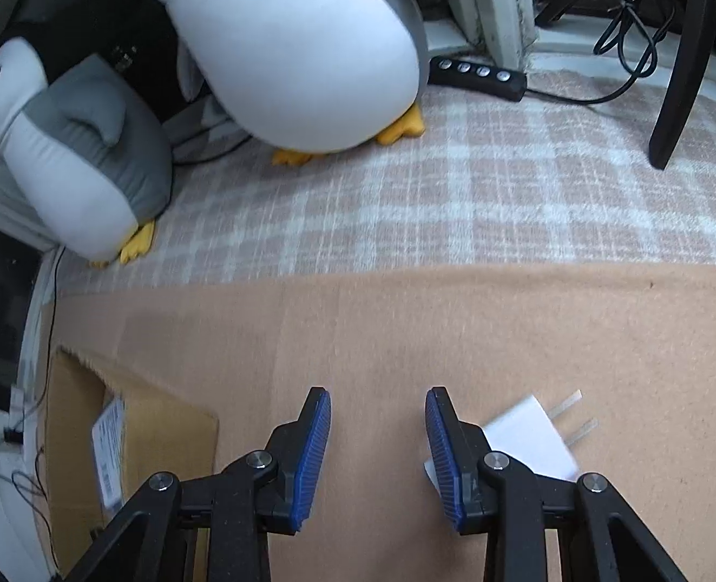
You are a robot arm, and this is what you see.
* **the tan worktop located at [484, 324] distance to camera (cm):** 13
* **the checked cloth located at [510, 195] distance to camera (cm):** 15
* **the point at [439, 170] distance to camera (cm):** 17
